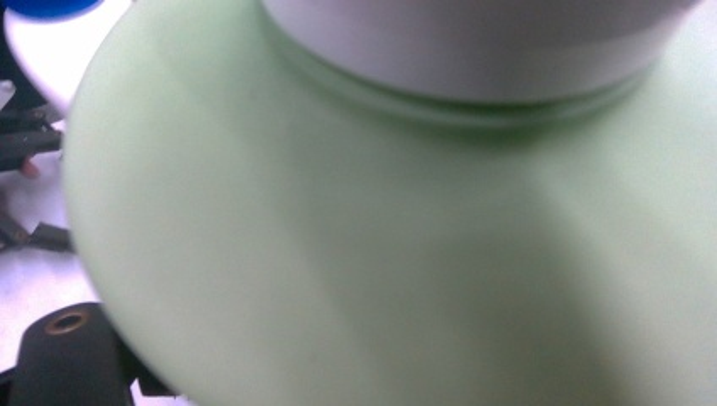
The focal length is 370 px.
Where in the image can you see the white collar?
[474,41]

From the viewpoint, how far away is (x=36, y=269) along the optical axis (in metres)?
0.306

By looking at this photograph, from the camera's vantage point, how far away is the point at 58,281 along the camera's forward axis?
30.5 centimetres

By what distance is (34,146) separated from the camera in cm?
31.2

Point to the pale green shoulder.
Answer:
[355, 237]

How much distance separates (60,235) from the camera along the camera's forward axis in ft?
0.963
